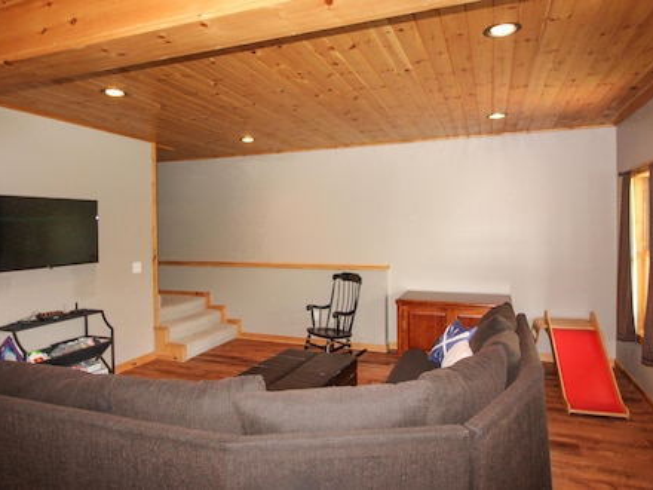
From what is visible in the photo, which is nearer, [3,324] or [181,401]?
[181,401]

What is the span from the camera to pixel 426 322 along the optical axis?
4.84 metres

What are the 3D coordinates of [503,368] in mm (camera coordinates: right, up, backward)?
(873, -610, -2213)

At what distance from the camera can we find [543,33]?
2375 millimetres

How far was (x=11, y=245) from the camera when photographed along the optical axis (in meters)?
3.52

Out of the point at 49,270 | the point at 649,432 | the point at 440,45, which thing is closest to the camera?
the point at 440,45

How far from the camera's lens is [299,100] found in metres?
3.58

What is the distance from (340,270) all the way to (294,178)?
1.38m

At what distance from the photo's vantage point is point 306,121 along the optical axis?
4.28 metres

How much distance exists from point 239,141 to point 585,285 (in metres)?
4.17

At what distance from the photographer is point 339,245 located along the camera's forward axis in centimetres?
583

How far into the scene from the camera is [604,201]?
4.74 m

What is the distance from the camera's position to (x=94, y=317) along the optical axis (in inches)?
175

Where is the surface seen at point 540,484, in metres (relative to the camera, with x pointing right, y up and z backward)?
(1.00, -1.12, -2.10)

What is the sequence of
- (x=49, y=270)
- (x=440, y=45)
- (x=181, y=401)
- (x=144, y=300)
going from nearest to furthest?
(x=181, y=401) < (x=440, y=45) < (x=49, y=270) < (x=144, y=300)

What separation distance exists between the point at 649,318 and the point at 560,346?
1.08 m

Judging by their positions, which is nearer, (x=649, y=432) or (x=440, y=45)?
(x=440, y=45)

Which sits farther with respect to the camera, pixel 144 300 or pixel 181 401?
pixel 144 300

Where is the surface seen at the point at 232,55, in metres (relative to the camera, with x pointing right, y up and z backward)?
(-0.56, 1.12, -2.65)

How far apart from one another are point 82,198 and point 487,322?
378cm

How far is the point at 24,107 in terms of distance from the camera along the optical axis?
3.68 m

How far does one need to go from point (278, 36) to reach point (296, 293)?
442cm

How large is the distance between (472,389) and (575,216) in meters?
3.70
